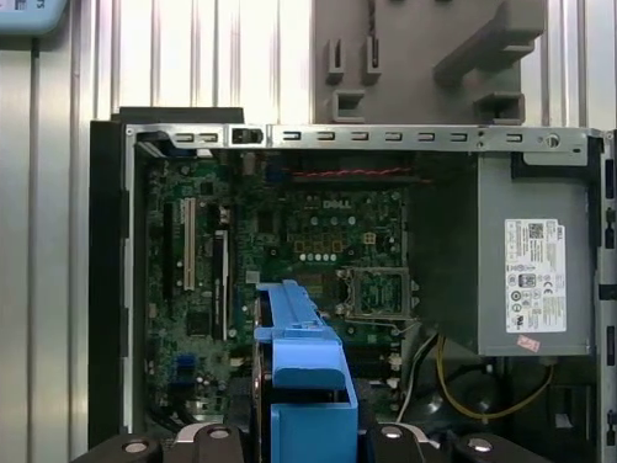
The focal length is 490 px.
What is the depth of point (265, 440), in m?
0.122
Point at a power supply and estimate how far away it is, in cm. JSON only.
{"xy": [533, 270], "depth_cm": 33.3}
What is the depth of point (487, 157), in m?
0.332
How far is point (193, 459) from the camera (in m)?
0.100
